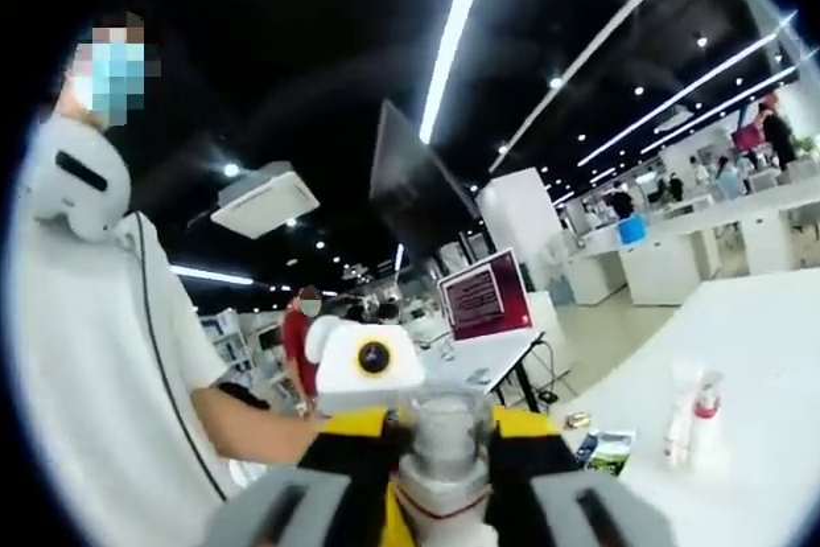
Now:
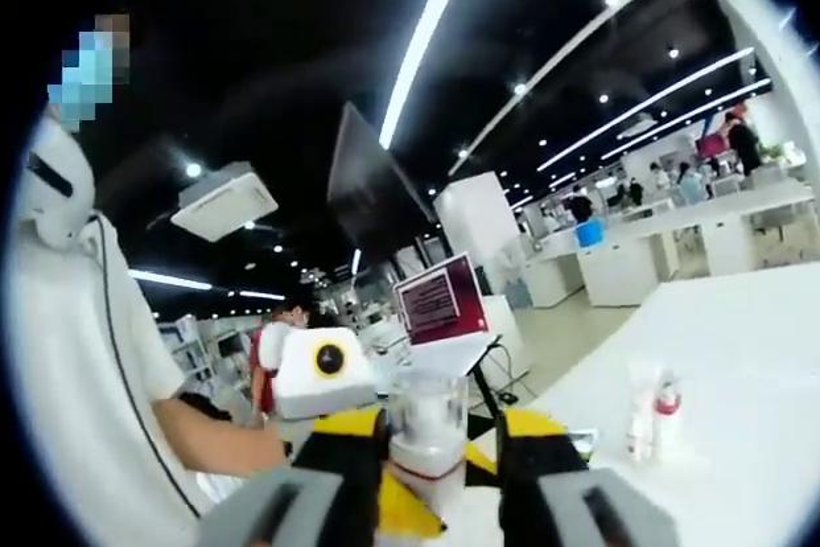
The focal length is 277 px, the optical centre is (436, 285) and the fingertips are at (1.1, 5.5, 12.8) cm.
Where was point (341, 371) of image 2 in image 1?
[385, 369]
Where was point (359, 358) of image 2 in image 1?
[405, 355]
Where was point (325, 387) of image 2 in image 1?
[366, 384]
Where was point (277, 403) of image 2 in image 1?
[317, 397]
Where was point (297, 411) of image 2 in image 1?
[334, 408]
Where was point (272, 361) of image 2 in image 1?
[317, 352]
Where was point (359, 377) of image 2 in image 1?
[403, 373]
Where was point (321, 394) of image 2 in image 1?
[362, 390]
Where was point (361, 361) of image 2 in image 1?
[406, 357]
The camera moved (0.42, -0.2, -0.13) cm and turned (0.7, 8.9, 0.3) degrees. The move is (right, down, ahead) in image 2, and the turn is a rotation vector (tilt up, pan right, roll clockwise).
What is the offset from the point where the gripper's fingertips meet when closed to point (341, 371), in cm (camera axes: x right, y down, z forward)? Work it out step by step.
In image 1: (385, 369)
Lens distortion: small
Corrected for the turn = (385, 369) rotated by (-0.7, -8.9, -0.3) degrees = (339, 377)
Shift in y = 377 - 371 = 6 px, too small to triangulate
Estimated depth: about 18.3 cm
Right of the camera: about -6.8 cm
Down from the camera: about 6.2 cm
Offset = (right, down, depth) - fingertips = (-6.8, 6.2, 18.3) - (1.1, 5.5, 12.8) = (-7.9, 0.7, 5.5) cm
Would the fingertips close on that exact spot? no
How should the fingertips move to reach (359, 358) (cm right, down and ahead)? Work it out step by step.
In image 1: (405, 355)
Lens distortion: small
Corrected for the turn = (405, 355) rotated by (-0.7, -8.9, -0.3) degrees = (361, 361)
Shift in y = 361 - 358 = 3 px, too small to triangulate
Estimated depth: about 19.6 cm
Right of the camera: about -5.7 cm
Down from the camera: about 5.5 cm
Offset = (right, down, depth) - fingertips = (-5.7, 5.5, 19.6) - (1.1, 5.5, 12.8) = (-6.8, 0.0, 6.8) cm
Would the fingertips close on that exact spot? no
